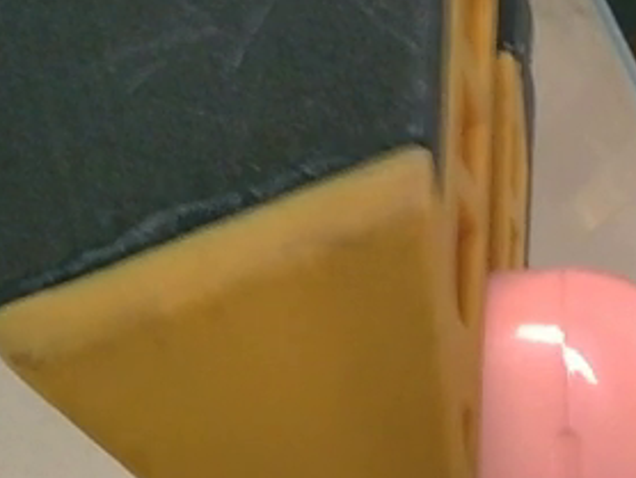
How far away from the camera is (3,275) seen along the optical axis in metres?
0.07

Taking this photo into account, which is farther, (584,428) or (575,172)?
(575,172)

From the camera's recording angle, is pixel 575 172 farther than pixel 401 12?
Yes

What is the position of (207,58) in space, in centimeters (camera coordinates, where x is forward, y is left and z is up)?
(6.9, 0.8, 1.3)

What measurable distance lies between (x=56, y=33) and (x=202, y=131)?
1.5 cm

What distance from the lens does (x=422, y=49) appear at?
6.6cm

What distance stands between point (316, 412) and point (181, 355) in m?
0.01

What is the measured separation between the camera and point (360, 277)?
6.4 centimetres

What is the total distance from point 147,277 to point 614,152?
61.6 centimetres

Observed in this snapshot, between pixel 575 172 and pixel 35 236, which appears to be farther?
pixel 575 172

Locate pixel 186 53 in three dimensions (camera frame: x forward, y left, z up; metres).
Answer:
(0.070, 0.009, 0.013)

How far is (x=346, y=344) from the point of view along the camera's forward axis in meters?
0.07

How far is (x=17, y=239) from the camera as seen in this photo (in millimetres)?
70

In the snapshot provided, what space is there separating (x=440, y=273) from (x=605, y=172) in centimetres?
58.4

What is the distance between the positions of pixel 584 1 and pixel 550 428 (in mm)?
736

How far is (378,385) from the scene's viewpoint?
0.222ft

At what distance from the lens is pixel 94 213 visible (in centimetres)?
6.9

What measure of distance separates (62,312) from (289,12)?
0.03 metres

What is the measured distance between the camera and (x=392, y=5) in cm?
6.7

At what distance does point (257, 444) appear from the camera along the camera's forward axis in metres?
0.07

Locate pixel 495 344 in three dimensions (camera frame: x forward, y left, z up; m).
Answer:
(0.082, -0.017, -0.010)
